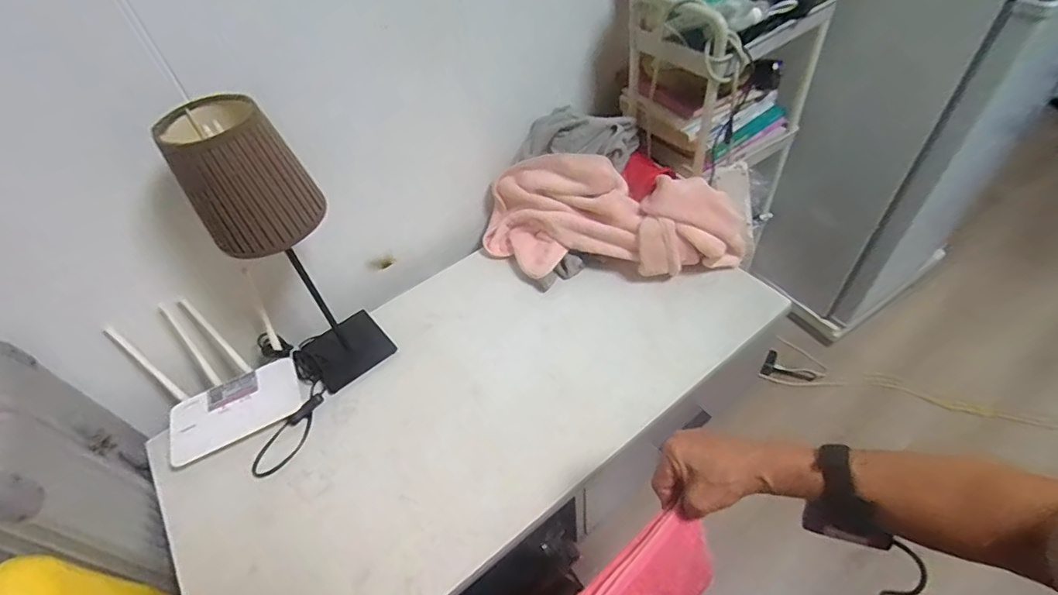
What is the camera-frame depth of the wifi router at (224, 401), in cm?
80.2
